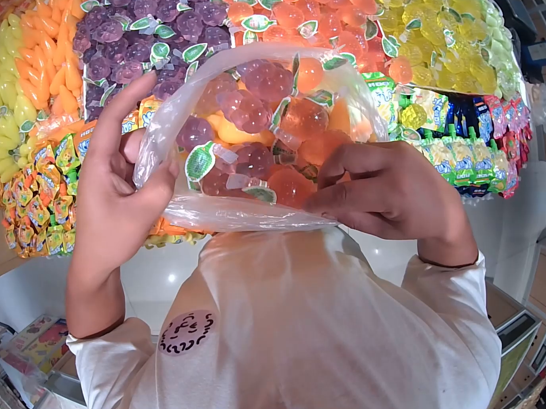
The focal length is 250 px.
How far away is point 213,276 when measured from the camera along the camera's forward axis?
30.9 cm

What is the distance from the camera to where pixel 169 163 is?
0.553 feet

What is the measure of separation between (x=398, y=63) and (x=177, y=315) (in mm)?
510

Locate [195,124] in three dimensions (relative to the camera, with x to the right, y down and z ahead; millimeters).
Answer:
(-79, -84, 235)

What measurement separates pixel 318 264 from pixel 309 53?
24.3cm

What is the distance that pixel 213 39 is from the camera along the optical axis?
0.327m

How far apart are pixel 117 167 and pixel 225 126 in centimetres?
13.9

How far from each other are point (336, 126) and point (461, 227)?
184 mm

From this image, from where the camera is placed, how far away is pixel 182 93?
16.9cm

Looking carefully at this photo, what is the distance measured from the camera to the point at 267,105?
0.748 ft

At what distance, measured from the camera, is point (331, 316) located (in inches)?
8.12

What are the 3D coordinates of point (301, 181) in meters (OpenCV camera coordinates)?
(0.025, -0.020, 0.218)

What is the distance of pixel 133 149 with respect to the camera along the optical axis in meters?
0.157

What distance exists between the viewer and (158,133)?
0.540 ft

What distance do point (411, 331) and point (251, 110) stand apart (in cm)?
25.5

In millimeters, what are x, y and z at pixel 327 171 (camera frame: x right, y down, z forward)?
(44, -27, 195)

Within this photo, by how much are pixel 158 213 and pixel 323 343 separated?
0.172 meters

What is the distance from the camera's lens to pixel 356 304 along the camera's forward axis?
212mm
